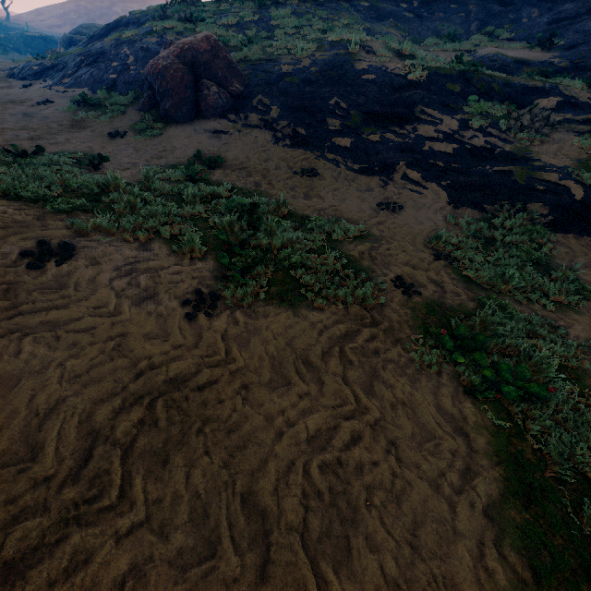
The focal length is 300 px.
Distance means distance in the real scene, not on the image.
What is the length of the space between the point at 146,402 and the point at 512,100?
45.7ft

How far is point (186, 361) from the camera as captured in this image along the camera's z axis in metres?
2.93

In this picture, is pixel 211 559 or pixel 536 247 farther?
pixel 536 247

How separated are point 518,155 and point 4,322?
1140 centimetres

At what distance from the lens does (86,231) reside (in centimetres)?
443

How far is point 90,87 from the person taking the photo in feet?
46.2

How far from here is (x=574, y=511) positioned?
231cm

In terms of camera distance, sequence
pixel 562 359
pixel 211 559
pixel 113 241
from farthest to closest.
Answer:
pixel 113 241
pixel 562 359
pixel 211 559

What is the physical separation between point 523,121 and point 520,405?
9.66m

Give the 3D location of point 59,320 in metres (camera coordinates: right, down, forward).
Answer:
(-2.39, 0.26, 3.00)

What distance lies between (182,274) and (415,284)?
11.8ft

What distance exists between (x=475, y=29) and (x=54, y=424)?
952 inches

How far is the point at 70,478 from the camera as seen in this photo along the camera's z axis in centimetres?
200

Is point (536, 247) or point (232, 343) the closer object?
point (232, 343)

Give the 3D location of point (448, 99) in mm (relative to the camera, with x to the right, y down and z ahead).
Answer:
(5317, -6827, 10281)

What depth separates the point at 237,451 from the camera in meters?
2.34

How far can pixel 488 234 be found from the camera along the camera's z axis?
6.68 meters

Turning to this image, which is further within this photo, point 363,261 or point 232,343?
point 363,261

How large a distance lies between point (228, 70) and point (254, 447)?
14113mm

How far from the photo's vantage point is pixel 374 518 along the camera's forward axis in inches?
81.7

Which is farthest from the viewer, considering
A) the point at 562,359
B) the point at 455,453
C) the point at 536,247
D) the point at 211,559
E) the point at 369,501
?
the point at 536,247

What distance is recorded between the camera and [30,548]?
1.70 m

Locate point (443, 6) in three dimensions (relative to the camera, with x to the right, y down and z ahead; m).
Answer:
(9.24, -18.05, 18.42)
